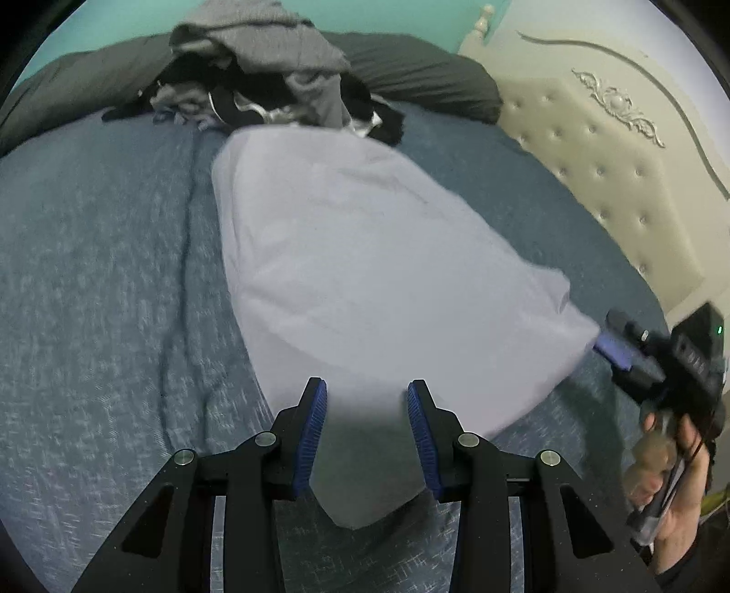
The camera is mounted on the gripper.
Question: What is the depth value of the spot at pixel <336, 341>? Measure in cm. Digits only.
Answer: 14.4

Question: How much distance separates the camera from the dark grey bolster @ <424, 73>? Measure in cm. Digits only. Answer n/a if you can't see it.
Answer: 59.4

